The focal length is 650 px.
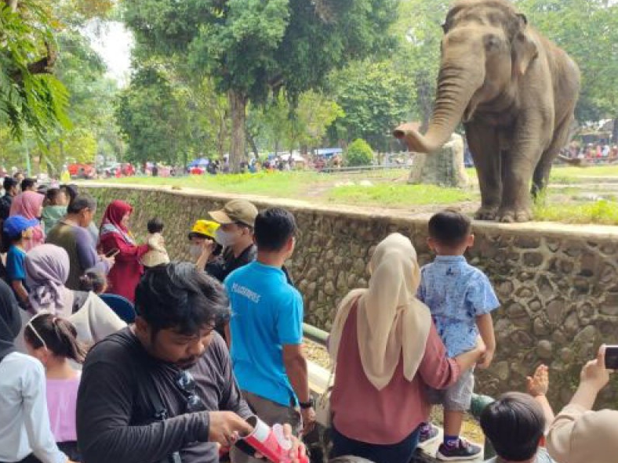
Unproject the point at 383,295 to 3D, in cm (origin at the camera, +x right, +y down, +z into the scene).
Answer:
(28, 24, 249)

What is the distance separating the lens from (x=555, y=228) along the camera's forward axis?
5955 millimetres

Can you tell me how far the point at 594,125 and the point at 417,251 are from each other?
3795cm

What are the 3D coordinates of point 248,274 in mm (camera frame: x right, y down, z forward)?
(-284, 200, 2997)

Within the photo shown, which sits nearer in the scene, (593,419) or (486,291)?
(593,419)

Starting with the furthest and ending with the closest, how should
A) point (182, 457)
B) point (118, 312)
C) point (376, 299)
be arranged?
1. point (118, 312)
2. point (376, 299)
3. point (182, 457)

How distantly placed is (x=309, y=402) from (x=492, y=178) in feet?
15.1

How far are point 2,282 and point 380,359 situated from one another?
1509 millimetres

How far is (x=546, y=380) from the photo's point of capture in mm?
2671

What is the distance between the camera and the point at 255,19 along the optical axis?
62.5ft

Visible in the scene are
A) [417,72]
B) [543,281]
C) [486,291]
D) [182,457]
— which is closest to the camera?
[182,457]

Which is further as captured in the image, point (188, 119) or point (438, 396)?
point (188, 119)

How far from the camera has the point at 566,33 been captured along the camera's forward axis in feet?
94.7

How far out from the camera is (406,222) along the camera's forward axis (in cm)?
732

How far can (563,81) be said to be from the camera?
8.03 meters

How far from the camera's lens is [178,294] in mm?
1655

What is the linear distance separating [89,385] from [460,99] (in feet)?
17.1

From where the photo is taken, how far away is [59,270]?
13.1ft

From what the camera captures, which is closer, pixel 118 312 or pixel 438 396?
pixel 438 396

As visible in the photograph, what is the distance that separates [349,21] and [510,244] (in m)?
16.3

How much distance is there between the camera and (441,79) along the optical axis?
625 centimetres

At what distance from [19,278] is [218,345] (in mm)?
3225

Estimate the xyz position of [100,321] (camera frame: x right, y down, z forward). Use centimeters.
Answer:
(-110, 48, 334)
